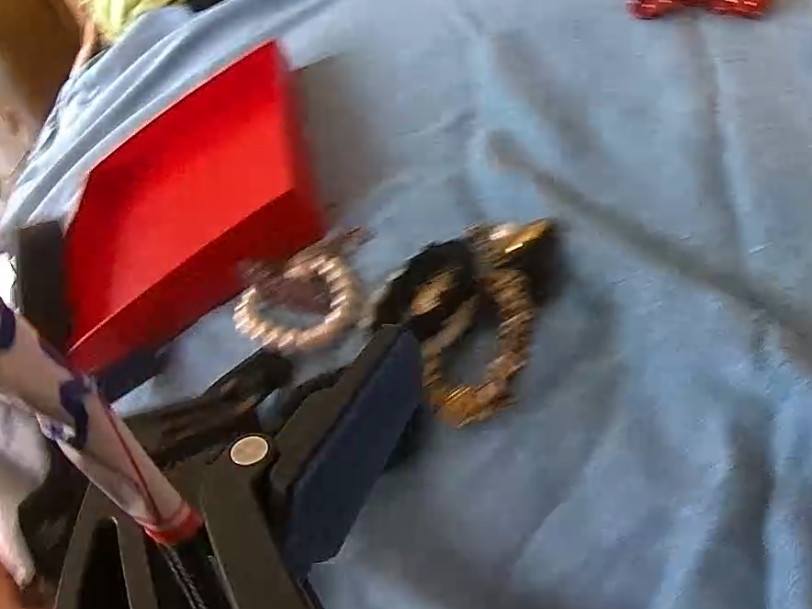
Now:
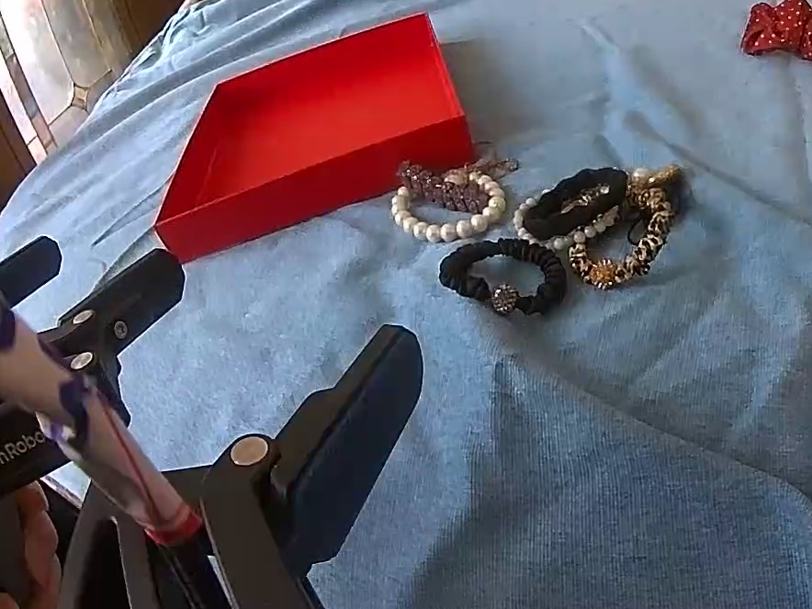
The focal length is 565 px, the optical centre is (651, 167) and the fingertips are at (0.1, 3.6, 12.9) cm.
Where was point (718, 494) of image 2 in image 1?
out of view
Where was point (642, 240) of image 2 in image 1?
[500, 359]
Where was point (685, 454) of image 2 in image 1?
out of view
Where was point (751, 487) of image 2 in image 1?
out of view
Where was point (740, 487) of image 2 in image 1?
out of view
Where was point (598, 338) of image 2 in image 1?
[464, 501]
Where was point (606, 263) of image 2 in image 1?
[462, 391]
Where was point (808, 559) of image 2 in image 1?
out of view
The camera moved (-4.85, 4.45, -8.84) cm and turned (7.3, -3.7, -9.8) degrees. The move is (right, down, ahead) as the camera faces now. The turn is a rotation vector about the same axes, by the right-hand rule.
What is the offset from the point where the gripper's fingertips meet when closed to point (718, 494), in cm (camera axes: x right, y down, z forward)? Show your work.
Match in image 1: out of view, so can't triangulate
Estimated depth ~ 16.6 cm
Right of the camera ~ 2.3 cm
Down from the camera ~ 11.0 cm
From the fingertips = (right, down, depth) - fingertips = (2.3, 11.0, 16.6) - (0.1, 3.6, 12.9) = (2.2, 7.4, 3.7) cm
Between the fingers? no
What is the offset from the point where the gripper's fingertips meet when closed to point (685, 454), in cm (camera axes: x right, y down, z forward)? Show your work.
Match in image 1: out of view, so can't triangulate
Estimated depth ~ 17.8 cm
Right of the camera ~ 1.2 cm
Down from the camera ~ 10.0 cm
From the fingertips = (right, down, depth) - fingertips = (1.2, 10.0, 17.8) - (0.1, 3.6, 12.9) = (1.1, 6.4, 4.9) cm
Between the fingers? no
